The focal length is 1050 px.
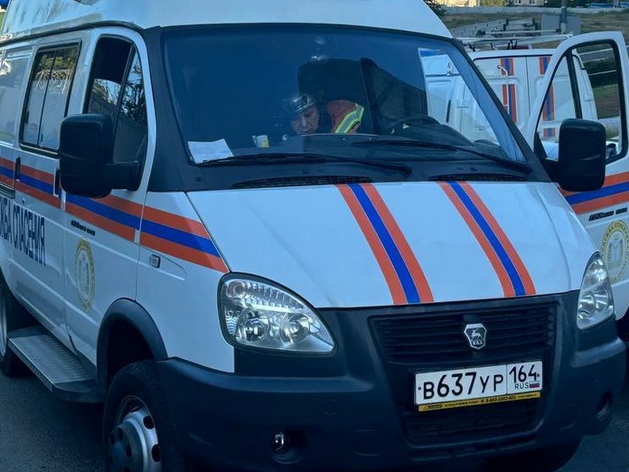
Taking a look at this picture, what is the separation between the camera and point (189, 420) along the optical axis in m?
3.85

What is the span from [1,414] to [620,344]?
3735 mm

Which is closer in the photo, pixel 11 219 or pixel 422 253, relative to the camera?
pixel 422 253

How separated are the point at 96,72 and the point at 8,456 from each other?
81.2 inches

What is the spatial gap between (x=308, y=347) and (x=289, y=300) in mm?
179

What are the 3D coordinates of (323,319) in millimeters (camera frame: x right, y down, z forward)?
(31, 293, 3699)

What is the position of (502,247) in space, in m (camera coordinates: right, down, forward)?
(0.73, 0.04, 4.03)

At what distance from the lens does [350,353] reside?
369 centimetres

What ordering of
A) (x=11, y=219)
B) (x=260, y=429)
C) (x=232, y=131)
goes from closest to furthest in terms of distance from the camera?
1. (x=260, y=429)
2. (x=232, y=131)
3. (x=11, y=219)

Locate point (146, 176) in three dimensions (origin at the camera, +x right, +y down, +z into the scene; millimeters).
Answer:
(-687, -244, 4300)

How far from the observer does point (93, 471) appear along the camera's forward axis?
5293 millimetres

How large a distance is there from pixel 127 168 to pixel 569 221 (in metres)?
1.87

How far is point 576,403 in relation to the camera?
402cm

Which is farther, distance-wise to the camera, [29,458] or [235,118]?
[29,458]

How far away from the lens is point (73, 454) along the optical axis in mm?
5557

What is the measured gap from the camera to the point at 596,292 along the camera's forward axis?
166 inches

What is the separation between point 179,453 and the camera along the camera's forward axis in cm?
401

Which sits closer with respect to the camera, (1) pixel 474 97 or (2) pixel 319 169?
(2) pixel 319 169

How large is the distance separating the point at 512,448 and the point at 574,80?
10.8 ft

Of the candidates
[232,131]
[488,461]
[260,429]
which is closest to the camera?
[260,429]

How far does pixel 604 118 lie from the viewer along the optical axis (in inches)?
339

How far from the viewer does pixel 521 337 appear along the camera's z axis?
390cm

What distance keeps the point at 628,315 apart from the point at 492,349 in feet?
9.13
